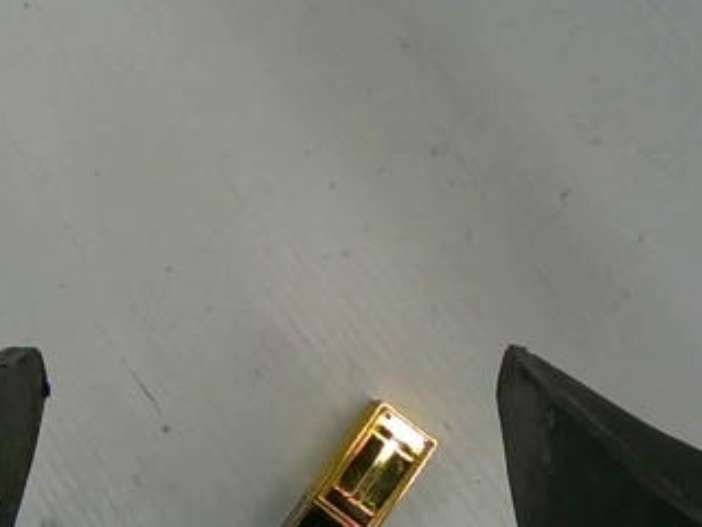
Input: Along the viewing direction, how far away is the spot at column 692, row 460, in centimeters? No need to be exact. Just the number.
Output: 10
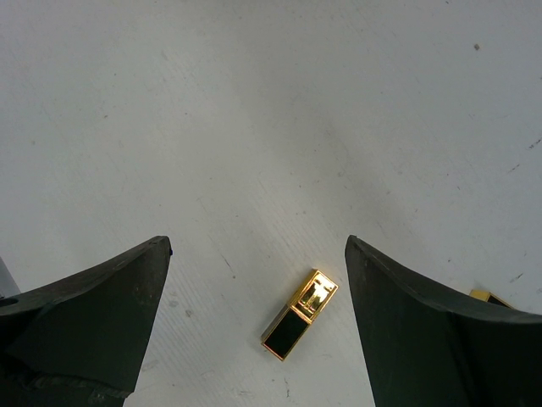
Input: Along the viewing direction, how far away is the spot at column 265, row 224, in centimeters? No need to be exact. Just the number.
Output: 29
